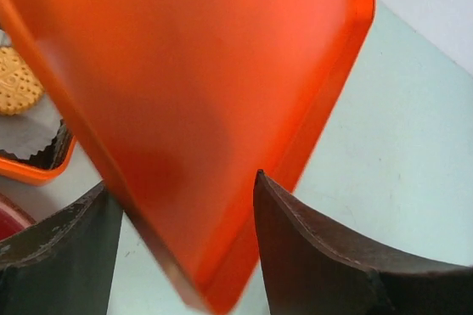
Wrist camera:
Which horizontal direction in the camera image points from the orange lid toward the tan cookie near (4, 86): left or right?
left
If you covered the right half of this photo with your hand, would most of the tan cookie still be visible?
yes
If the camera focused exactly on the orange lid, would the tan cookie be blurred because it lies behind the focus or in front of the focus?
behind the focus
A rangefinder aimed at the orange lid accidentally measured the tan cookie instead. Is the resulting reading for the orange lid too high or too low?
too high
